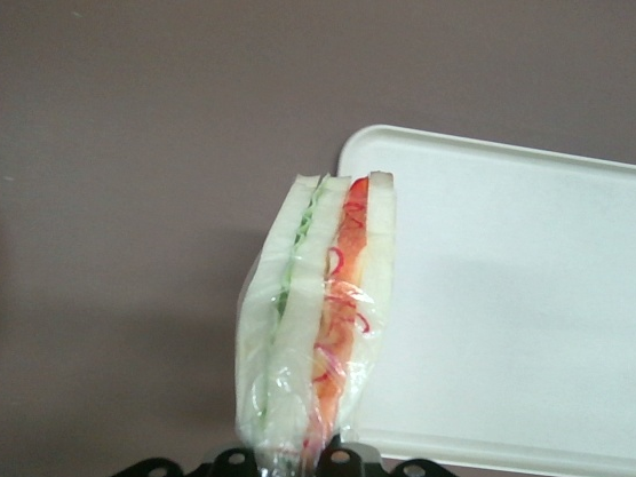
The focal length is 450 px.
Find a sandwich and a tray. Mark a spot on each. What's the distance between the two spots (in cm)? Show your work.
Sandwich: at (318, 332), depth ≈ 13.9 cm
Tray: at (539, 309), depth ≈ 37.2 cm
Gap in the image plane ≈ 17.7 cm
Depth gap = 37.2 - 13.9 = 23.3 cm
Straight-line distance = √(gap in the image plane² + depth gap²) = √(17.7² + 23.3²) = 29.3 cm
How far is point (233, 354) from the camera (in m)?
0.363
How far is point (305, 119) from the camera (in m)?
0.360
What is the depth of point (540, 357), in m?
0.373
